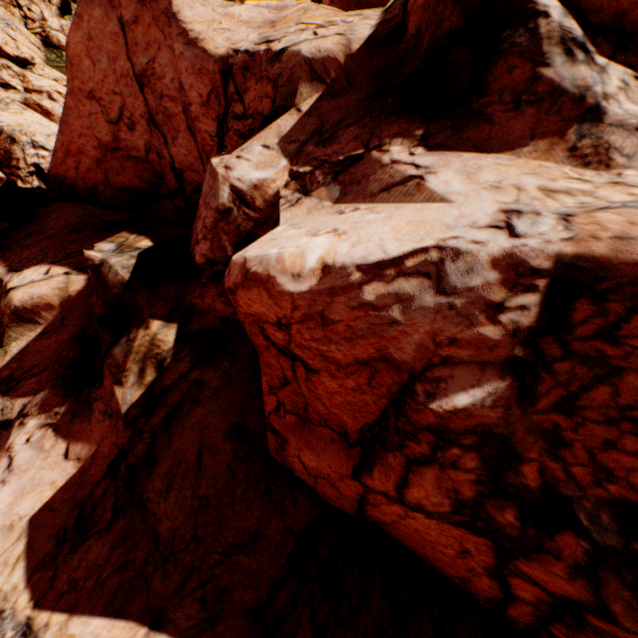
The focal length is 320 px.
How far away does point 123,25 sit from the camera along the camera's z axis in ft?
55.3

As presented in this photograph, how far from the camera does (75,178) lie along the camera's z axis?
2123 cm

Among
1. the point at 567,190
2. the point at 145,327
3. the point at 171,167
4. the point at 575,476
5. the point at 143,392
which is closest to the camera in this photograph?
the point at 575,476

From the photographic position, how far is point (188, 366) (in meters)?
10.6

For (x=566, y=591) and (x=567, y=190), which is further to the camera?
(x=567, y=190)

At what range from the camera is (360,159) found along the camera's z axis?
10.5m

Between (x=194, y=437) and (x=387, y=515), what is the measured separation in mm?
5854

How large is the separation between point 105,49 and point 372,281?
22.1 m

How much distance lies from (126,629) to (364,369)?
7261 millimetres

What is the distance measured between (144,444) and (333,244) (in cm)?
806

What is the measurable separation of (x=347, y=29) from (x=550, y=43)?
26.5 feet

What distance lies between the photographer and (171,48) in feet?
52.6

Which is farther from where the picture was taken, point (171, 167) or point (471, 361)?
point (171, 167)

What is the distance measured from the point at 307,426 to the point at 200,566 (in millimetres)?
3995

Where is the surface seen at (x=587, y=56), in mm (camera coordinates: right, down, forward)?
(7560, -7392, 8977)

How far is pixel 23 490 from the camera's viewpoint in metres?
9.59

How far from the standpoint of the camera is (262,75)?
1309 cm

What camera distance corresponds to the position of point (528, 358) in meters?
5.46

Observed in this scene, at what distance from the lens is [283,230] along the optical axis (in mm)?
9055

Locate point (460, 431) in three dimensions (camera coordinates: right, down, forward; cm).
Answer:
(245, 195, 554)

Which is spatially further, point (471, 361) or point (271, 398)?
point (271, 398)

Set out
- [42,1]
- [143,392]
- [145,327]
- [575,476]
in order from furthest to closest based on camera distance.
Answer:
[42,1] → [145,327] → [143,392] → [575,476]

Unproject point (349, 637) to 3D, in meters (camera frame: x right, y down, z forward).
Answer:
(0.63, 6.58, 6.59)
